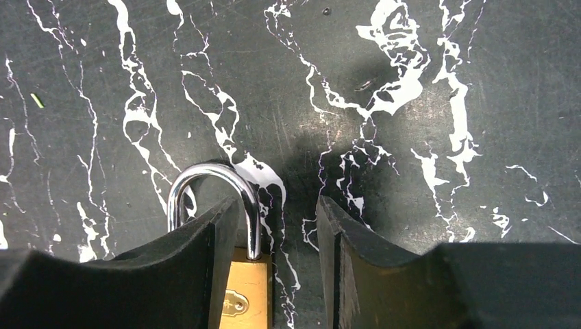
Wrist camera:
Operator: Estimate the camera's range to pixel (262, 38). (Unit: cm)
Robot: 14.8 centimeters from the camera.
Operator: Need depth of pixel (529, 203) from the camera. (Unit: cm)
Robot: Around 13.1 centimeters.
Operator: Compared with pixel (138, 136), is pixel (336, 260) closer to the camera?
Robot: yep
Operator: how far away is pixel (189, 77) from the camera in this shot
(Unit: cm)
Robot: Pixel (189, 77) sits about 16.1 centimeters away.
